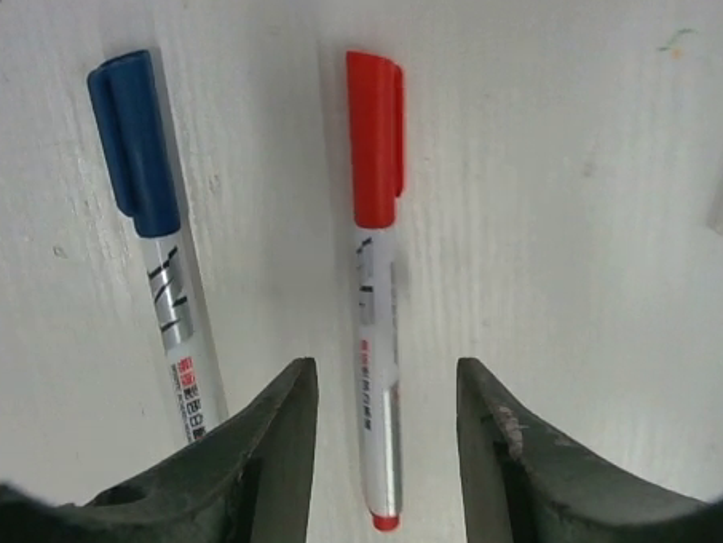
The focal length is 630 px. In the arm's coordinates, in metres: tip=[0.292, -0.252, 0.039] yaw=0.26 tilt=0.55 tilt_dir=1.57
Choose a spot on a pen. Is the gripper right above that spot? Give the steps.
Pen: pixel (372, 75)
Where the gripper would land: (372, 333)
Gap right in the image ≈ 0.000 m
Gap up in the image ≈ 0.067 m
Image right, in the arm's axes = (cos(yaw), sin(yaw)) = (cos(0.26), sin(0.26)) = (0.966, 0.257)
Image up, in the arm's axes = (-sin(yaw), cos(yaw)) = (-0.257, 0.966)
Move = gap right × image right + gap up × image up = 0.000 × (0.966, 0.257) + 0.067 × (-0.257, 0.966) = (-0.017, 0.065) m
Goal = tip + move = (0.292, -0.252) + (-0.017, 0.065) = (0.275, -0.187) m
Distance to move = √((-0.017)² + 0.065²) = 0.067 m
Lined up (within 0.02 m)? 0.067 ≥ 0.02, so no
